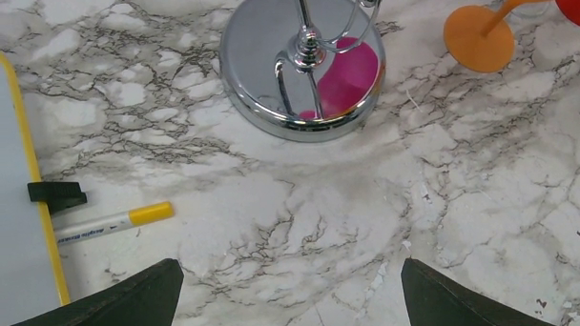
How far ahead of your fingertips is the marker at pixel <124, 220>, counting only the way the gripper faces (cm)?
Looks like 9.9 cm.
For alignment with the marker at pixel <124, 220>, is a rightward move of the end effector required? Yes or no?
no
